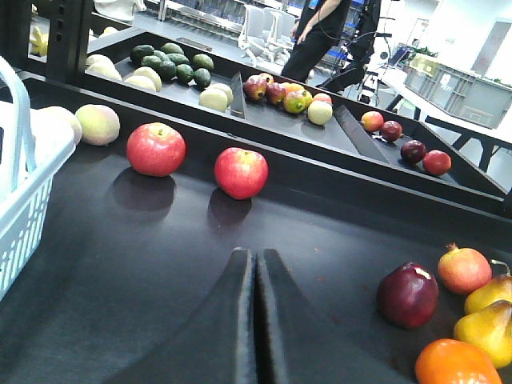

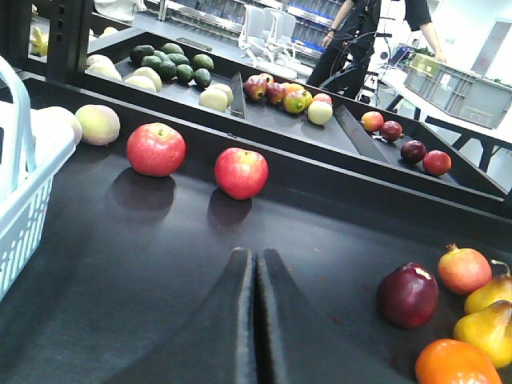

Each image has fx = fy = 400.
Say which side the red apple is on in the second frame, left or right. left
